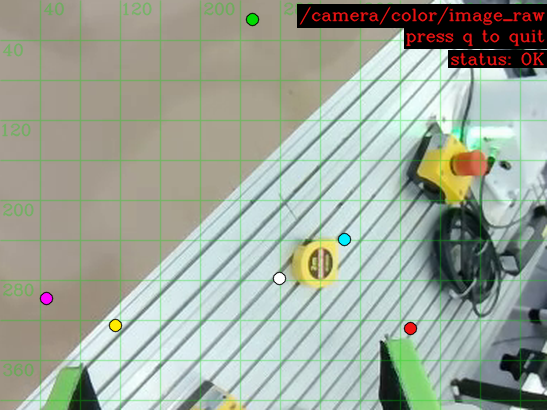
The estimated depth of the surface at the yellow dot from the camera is 52.2 cm.
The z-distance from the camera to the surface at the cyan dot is 69.5 cm.
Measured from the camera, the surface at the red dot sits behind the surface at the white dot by 13.6 cm.
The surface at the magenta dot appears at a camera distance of 35.2 cm.
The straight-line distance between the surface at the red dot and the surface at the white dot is 26.5 cm.
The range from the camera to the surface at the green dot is 45.3 cm.
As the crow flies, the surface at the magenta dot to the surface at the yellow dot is 18.0 cm.
